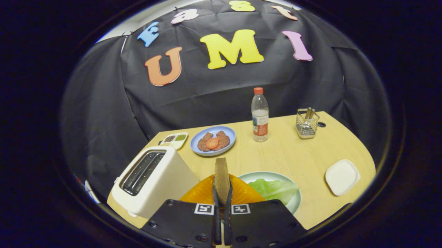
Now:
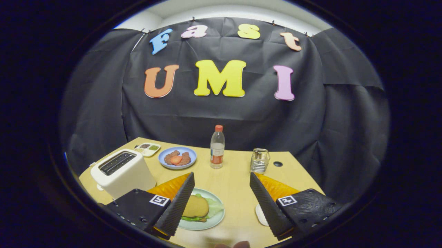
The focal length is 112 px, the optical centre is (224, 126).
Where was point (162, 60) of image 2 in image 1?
[160, 48]
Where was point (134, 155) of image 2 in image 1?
[163, 151]
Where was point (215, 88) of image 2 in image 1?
[231, 58]
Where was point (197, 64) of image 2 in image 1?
[201, 40]
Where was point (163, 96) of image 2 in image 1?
[174, 80]
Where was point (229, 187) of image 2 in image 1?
[288, 160]
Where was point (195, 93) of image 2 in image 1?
[210, 67]
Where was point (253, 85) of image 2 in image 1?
[268, 49]
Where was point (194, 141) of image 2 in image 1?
[222, 118]
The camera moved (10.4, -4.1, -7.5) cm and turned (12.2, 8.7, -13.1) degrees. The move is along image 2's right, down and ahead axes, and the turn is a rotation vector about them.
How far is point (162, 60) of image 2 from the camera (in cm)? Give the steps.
Match in image 1: (160, 48)
Lens distortion: too large to triangulate
Depth ≈ 66.9 cm
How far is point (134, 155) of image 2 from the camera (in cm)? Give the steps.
Match in image 1: (163, 151)
Lens distortion: too large to triangulate
Depth ≈ 26.2 cm
